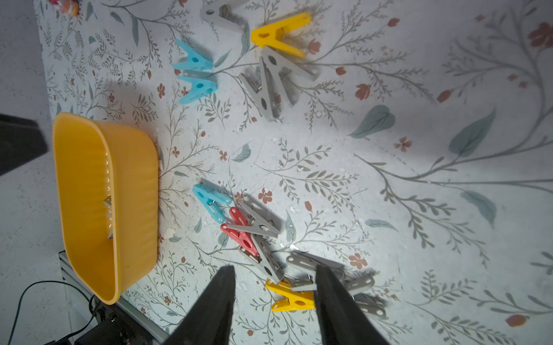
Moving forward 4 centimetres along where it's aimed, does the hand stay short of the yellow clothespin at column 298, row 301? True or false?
True.
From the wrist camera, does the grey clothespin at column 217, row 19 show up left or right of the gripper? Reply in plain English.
The side of the gripper that the grey clothespin at column 217, row 19 is on is the left.
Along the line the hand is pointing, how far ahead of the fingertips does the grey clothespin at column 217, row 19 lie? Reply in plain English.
The forward distance from the fingertips along the approach axis to the grey clothespin at column 217, row 19 is 17.3 centimetres.
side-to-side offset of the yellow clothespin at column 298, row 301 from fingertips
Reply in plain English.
Centering the tool tip on the yellow clothespin at column 298, row 301 calls for a sideways translation of 2.5 centimetres to the right.
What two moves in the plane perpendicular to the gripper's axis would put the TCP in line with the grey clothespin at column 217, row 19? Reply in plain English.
The in-plane displacement from the gripper axis to the grey clothespin at column 217, row 19 amounts to 5.8 centimetres to the left and 12.7 centimetres up.
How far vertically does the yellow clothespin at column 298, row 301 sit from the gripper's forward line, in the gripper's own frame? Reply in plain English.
Viewed through the wrist-mounted camera, the yellow clothespin at column 298, row 301 is displaced vertically from the gripper's boresight by 11.9 centimetres down.
